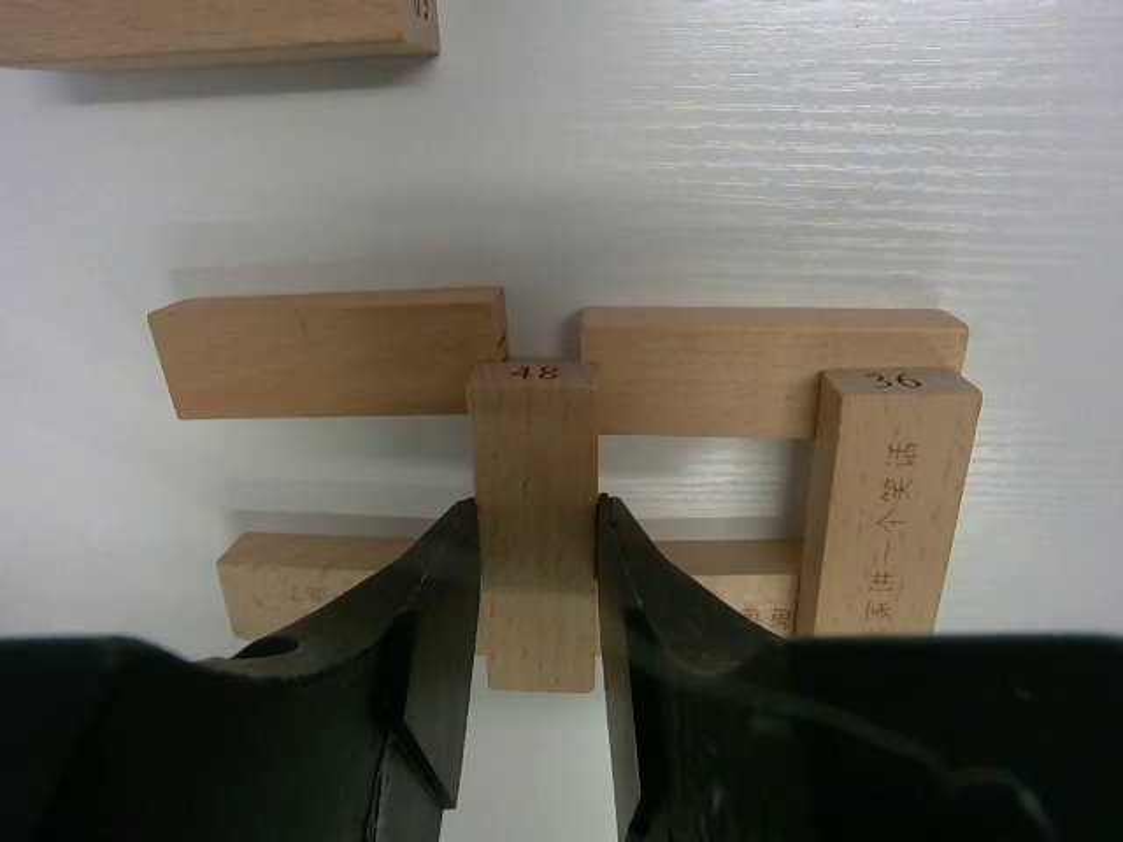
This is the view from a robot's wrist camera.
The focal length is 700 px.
gripper aperture needed for the long block at (x=348, y=351)? roughly 1.0 inches
Before I go further, how long is the long block at (x=348, y=351)? roughly 3.0 inches
What depth would a depth sensor at the camera report for the long block at (x=348, y=351)? roughly 5.7 inches
